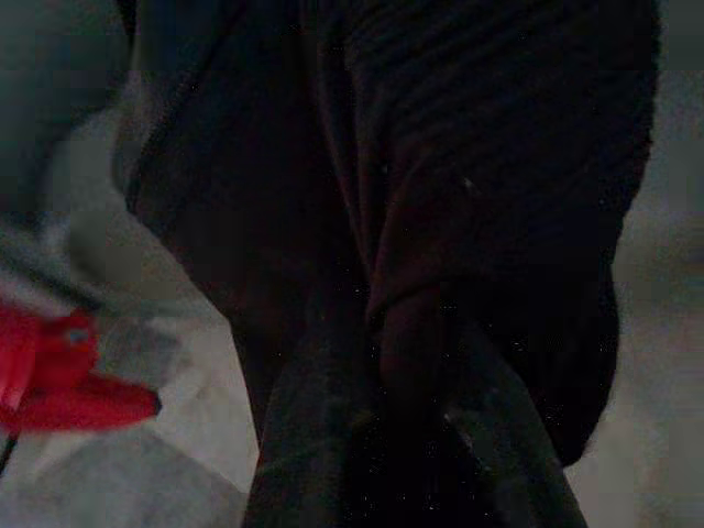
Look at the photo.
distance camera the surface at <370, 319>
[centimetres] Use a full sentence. The z-distance from the camera to the surface at <370, 319> is 6.7 centimetres.
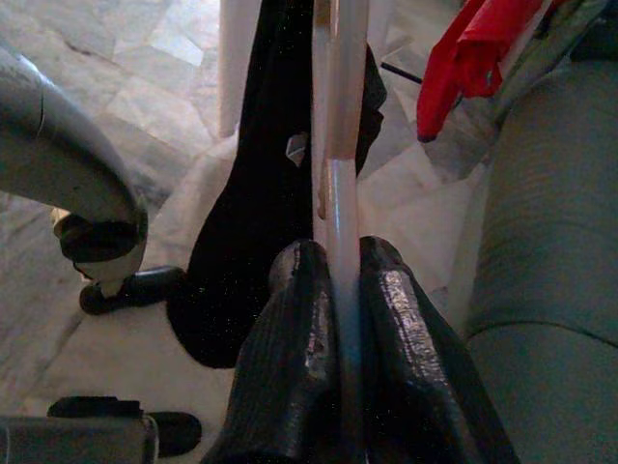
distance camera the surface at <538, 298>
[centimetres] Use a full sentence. The z-distance from the camera to the surface at <538, 298> is 45.1 centimetres.
